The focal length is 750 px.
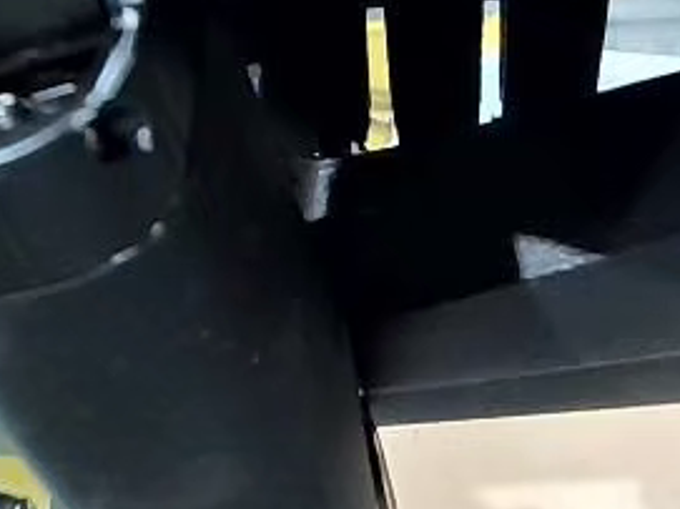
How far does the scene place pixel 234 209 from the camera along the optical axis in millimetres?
72

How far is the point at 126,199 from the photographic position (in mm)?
64

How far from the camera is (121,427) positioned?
0.248ft

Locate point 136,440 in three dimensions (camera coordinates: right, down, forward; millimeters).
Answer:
(-20, 19, 76)

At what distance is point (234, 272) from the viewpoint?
0.072m

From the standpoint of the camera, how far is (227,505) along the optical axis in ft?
0.267

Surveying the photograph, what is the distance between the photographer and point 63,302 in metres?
0.067

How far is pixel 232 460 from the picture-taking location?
0.259 feet

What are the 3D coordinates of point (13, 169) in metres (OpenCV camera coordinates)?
(-0.025, -0.007, 0.060)

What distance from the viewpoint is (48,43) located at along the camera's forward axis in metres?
0.065

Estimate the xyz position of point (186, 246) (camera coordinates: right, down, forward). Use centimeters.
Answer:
(-1.4, -0.1, 6.8)

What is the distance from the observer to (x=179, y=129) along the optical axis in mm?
65
